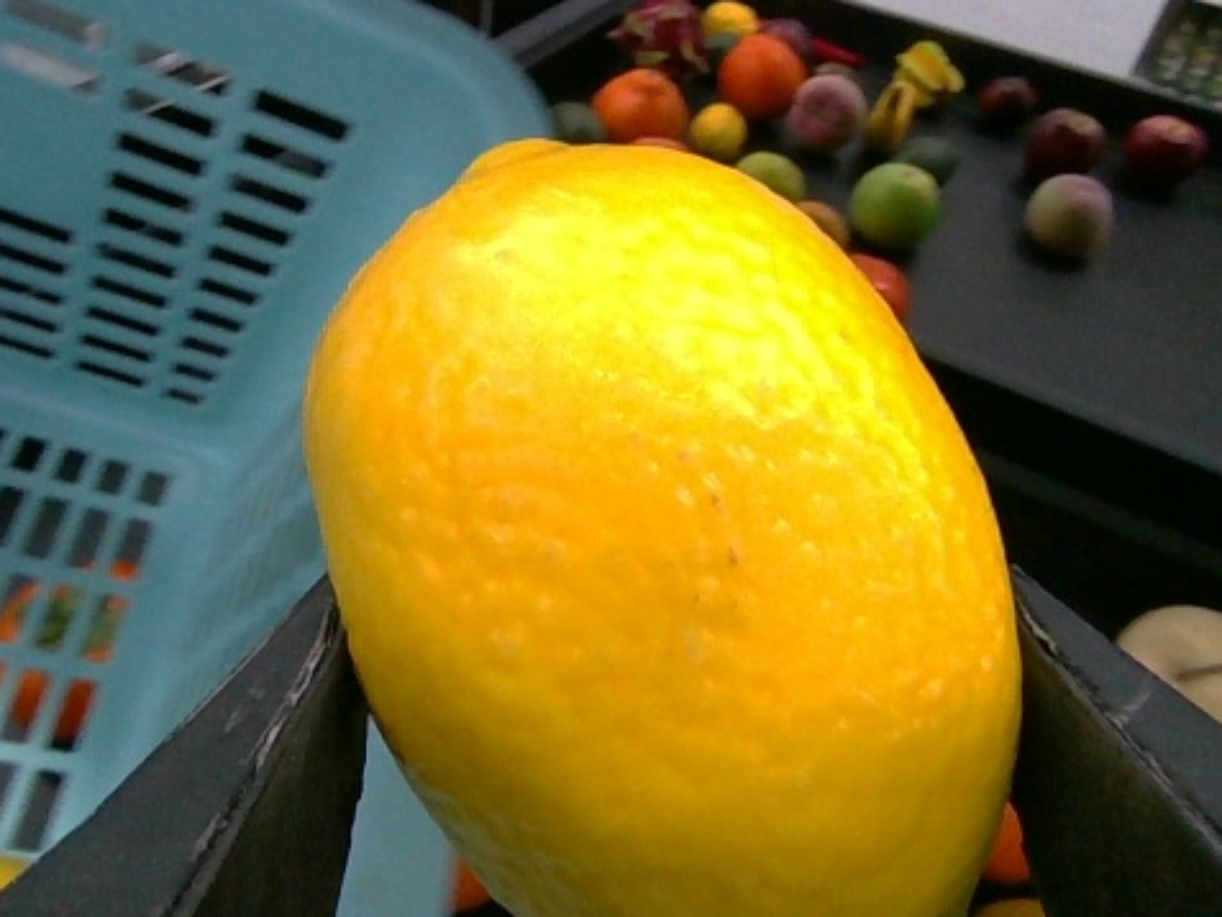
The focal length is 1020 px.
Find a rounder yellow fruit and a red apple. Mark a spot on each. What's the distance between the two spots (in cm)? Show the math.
Rounder yellow fruit: at (669, 569), depth: about 7.2 cm
Red apple: at (1067, 139), depth: about 106.4 cm
Offset across the image: about 56.2 cm
Depth offset = 106.4 - 7.2 = 99.2 cm
Total distance = sqrt(offset across the image^2 + depth offset^2) = sqrt(56.2^2 + 99.2^2) = 114.0 cm
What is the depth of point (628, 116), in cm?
99.8
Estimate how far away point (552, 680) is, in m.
0.07
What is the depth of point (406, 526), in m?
0.08
